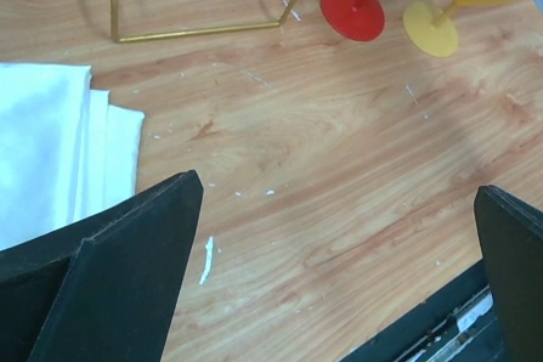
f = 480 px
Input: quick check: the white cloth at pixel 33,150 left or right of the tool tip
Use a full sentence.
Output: With the gripper as reference, the white cloth at pixel 33,150 sits to the left.
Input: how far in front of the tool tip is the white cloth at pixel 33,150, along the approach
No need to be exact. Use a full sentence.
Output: Along where the gripper points, the separation between its tips and the white cloth at pixel 33,150 is 4in.
